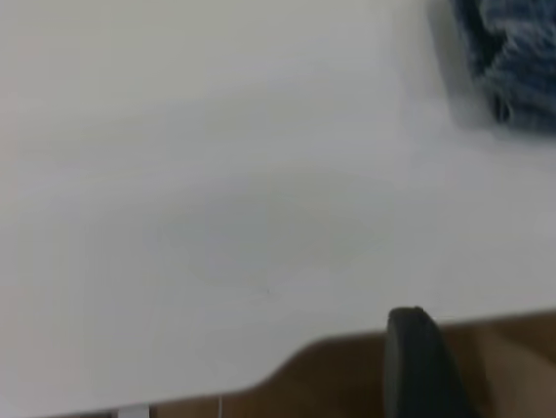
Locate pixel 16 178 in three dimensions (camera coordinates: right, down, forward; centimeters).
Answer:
(-19.0, -2.2, 43.7)

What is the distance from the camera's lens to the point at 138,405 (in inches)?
14.52

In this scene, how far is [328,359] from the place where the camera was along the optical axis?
37.0cm

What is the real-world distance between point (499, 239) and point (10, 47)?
404 mm

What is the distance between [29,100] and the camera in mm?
465

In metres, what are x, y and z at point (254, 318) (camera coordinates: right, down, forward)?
(-0.015, 0.070, 0.378)

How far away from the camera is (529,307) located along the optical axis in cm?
37.2

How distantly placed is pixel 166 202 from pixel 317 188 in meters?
0.11

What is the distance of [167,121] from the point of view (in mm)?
449

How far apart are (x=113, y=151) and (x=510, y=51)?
292mm

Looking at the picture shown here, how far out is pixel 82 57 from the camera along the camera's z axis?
47.9cm

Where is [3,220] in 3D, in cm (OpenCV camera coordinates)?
(-19.3, 0.8, 42.4)

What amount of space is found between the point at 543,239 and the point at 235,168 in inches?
8.35

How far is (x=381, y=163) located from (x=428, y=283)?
0.310ft

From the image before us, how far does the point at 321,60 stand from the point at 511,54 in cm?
13.8

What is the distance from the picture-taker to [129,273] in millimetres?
399

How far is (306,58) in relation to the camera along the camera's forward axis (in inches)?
18.63

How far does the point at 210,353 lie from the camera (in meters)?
0.37
